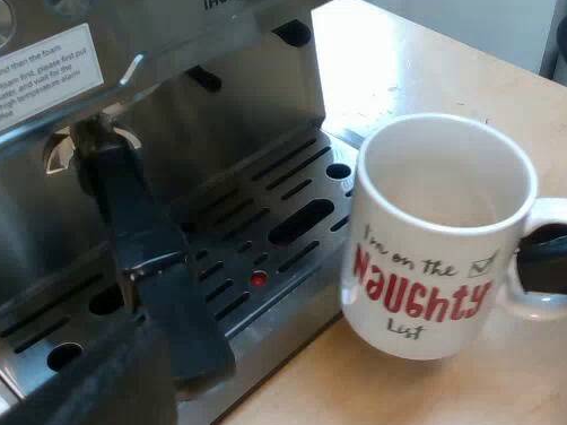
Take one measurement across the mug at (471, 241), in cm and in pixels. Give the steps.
Real size ~ 11.4 cm
Endpoints: (455, 353), (488, 127)
Size in pixels = sqrt((488 - 455)**2 + (353 - 127)**2) = 228 px
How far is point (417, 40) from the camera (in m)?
0.762
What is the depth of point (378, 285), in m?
0.321
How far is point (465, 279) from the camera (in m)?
0.303
